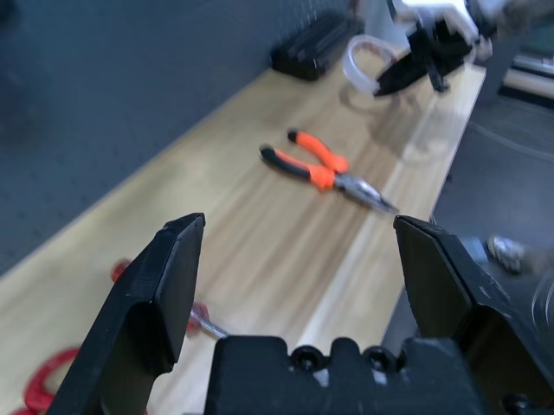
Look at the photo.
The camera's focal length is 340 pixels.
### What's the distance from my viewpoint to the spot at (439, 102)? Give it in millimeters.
Around 474 millimeters

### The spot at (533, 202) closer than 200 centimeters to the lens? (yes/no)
Yes

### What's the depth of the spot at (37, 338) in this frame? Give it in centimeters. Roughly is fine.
Around 25 centimeters

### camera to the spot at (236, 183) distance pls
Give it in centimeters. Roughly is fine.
Around 36 centimeters

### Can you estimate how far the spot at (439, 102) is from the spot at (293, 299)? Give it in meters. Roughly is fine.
Around 0.37 meters

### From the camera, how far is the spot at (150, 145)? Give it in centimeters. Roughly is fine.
Around 36 centimeters

